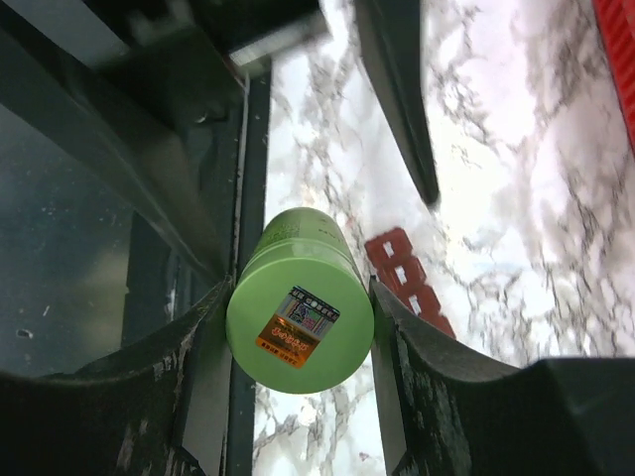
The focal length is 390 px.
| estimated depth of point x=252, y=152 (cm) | 43 |
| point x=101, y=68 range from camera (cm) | 14 |
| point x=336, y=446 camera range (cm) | 36 |
